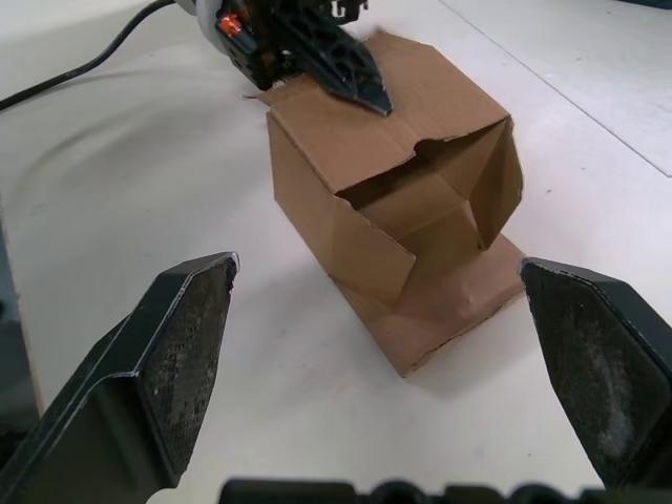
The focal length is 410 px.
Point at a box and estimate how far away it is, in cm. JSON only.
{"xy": [400, 200], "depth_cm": 24.0}
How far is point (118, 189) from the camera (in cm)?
24.1
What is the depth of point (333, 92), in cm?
19.6
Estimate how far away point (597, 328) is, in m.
0.07
